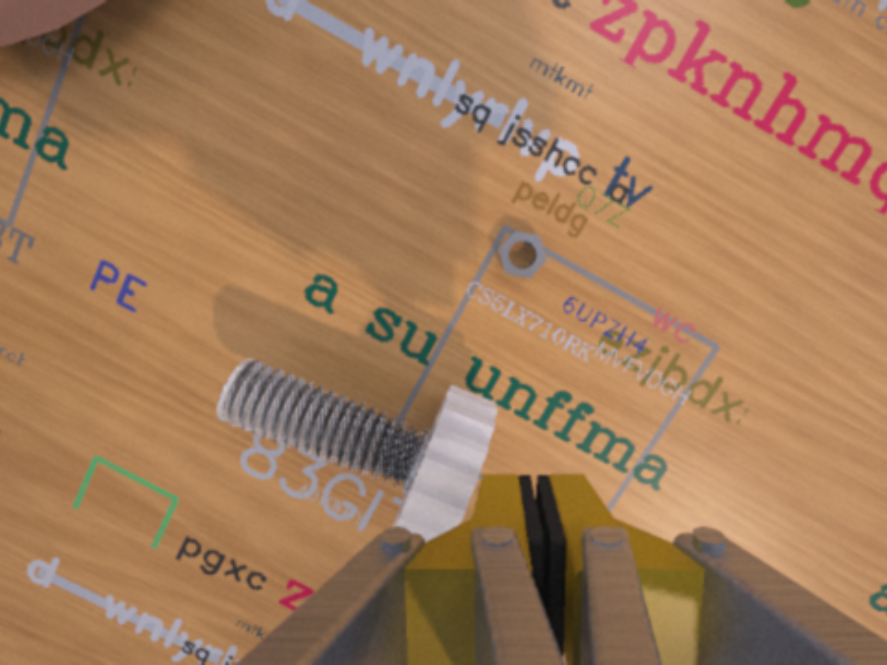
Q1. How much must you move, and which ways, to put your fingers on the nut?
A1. Right by 0.005 meters, up by 0.049 meters, forward by 0.060 meters

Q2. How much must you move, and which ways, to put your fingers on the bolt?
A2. Left by 0.041 meters, up by 0.002 meters, forward by 0.039 meters

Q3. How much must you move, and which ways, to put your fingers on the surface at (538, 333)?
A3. Right by 0.008 meters, up by 0.027 meters, forward by 0.067 meters

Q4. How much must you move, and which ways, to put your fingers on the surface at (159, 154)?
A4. Left by 0.110 meters, up by 0.082 meters, forward by 0.070 meters

